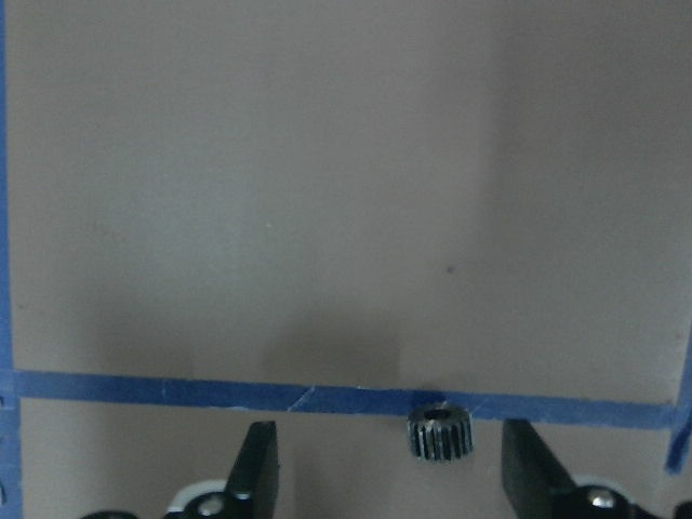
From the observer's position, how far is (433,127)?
0.17m

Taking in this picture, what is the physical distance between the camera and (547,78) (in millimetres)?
163

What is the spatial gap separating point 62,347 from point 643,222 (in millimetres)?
204

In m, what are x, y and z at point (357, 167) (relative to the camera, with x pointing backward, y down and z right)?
(-0.166, -0.031, 0.003)

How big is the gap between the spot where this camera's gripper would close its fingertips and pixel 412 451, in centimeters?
2.3

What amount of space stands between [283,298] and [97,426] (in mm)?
81

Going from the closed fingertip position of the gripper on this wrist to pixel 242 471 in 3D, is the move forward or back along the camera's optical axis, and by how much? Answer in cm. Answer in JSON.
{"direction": "back", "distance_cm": 3.8}

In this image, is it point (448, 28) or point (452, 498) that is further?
point (452, 498)

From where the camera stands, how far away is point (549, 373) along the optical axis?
0.18 m

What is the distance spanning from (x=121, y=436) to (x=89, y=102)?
115 millimetres

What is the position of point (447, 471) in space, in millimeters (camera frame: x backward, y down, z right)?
(-183, 77, 36)

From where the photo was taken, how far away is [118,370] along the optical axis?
174 mm

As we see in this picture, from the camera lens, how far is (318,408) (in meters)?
0.18

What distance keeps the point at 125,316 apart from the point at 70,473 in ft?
0.20

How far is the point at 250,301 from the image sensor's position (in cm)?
17.2

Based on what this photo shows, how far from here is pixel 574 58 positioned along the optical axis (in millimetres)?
162

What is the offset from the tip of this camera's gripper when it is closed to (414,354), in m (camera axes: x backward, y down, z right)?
(-0.016, -0.025, 0.011)

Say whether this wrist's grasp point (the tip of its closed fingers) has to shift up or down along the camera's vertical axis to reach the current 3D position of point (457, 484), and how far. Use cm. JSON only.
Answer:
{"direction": "down", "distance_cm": 2.5}

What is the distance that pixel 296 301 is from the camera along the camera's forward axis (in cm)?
17.2

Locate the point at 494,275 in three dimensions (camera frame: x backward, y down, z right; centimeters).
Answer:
(-17.2, 0.5, 5.0)

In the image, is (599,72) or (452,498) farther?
(452,498)

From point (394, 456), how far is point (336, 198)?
3.75 inches

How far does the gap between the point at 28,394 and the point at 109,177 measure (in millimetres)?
82

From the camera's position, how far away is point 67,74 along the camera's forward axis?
159 mm
